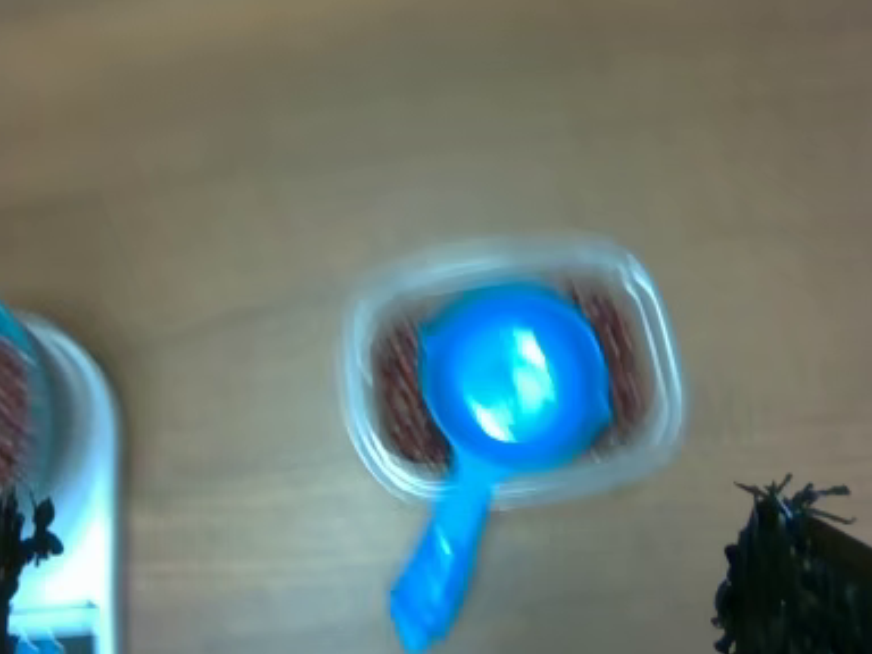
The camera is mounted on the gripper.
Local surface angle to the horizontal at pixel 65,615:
6 degrees
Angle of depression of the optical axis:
76 degrees
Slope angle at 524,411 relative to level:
4 degrees
